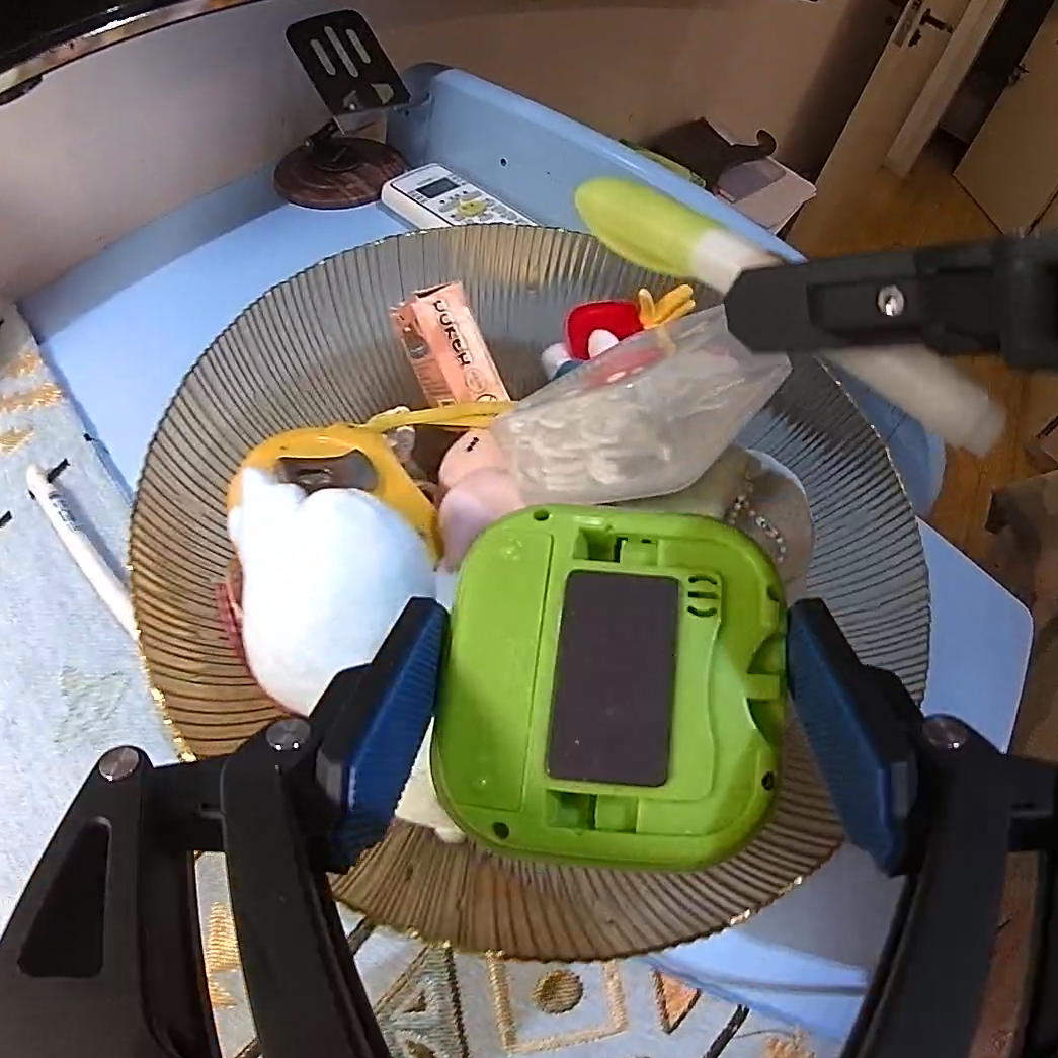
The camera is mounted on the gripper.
- Suppose a lens blur is added that grows stronger with distance from the camera. Which of the white plush toy or the yellow round tape measure would be more blurred?
- the yellow round tape measure
- A robot ignoring depth compares the image sizes of the white plush toy and the yellow round tape measure. Would it underestimate or overestimate the true size of the white plush toy relative to the yellow round tape measure?
- overestimate
